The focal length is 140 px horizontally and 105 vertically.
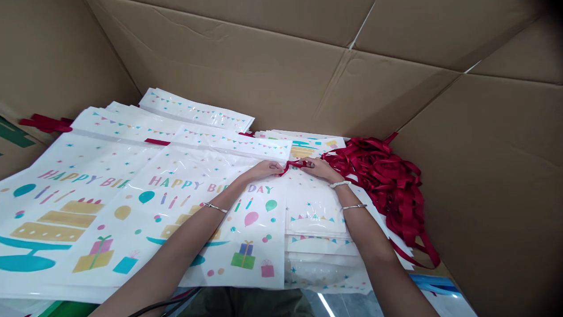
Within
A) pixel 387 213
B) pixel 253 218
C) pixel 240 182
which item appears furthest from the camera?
pixel 387 213

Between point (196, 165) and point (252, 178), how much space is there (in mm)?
182

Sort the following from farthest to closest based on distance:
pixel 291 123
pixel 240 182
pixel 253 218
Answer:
pixel 291 123, pixel 240 182, pixel 253 218

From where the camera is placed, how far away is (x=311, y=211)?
34.4 centimetres

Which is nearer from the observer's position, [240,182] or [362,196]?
[240,182]

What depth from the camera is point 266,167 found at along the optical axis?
408 millimetres

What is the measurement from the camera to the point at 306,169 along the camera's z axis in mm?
471

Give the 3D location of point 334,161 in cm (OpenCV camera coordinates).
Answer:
(21.0, 1.3, 55.4)

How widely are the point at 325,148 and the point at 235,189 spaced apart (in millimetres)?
446

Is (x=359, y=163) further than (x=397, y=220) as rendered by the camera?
Yes

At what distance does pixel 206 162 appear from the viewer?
0.420m

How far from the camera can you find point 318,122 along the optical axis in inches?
23.92

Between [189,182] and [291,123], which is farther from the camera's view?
[291,123]

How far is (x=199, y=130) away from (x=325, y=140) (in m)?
0.521

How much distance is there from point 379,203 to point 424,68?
54.1 cm

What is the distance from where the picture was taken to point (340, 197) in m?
0.381

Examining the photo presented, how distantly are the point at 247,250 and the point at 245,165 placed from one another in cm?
27.9

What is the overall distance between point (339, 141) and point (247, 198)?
519 mm

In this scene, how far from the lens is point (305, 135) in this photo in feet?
2.211

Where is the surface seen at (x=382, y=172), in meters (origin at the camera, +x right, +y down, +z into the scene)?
(0.369, 0.070, 0.510)

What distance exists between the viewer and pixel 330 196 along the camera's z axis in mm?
393

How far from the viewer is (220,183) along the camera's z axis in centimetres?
40.8

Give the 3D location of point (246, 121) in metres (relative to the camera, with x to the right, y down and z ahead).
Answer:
(-0.134, -0.188, 0.534)
